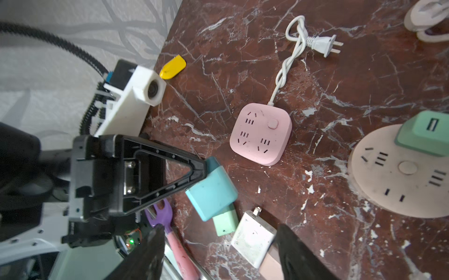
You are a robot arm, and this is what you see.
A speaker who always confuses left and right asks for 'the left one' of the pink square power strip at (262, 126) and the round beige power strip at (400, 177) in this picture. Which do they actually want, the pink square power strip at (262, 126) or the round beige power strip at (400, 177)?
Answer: the round beige power strip
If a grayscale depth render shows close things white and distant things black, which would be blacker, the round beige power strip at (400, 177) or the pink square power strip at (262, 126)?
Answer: the pink square power strip
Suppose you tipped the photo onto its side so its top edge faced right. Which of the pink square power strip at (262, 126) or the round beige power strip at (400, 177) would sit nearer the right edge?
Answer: the pink square power strip
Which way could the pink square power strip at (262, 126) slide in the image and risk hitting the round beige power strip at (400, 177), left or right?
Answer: right
